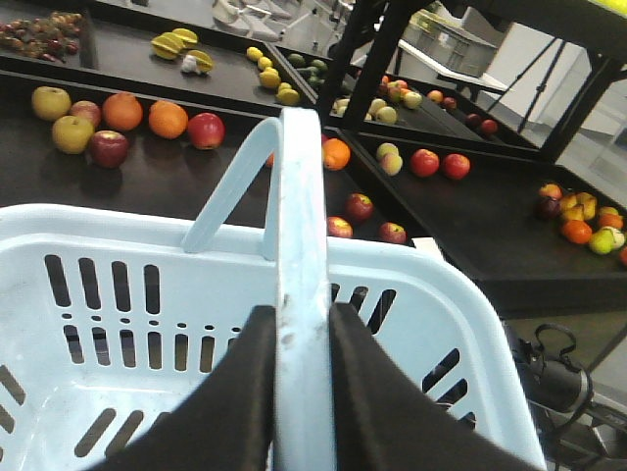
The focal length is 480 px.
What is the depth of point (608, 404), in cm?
48.7
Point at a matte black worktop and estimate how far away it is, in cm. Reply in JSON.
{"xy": [176, 181], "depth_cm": 109.6}
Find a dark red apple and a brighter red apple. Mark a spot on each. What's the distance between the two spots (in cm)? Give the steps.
Dark red apple: at (110, 147), depth ≈ 101.5 cm
Brighter red apple: at (206, 130), depth ≈ 122.1 cm
Difference across the image ≈ 17.5 cm
Depth difference = 122.1 - 101.5 = 20.6 cm
Straight-line distance = √(difference across the image² + depth difference²) = √(17.5² + 20.6²) = 27.0 cm
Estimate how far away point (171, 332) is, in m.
0.296
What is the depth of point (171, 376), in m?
0.328
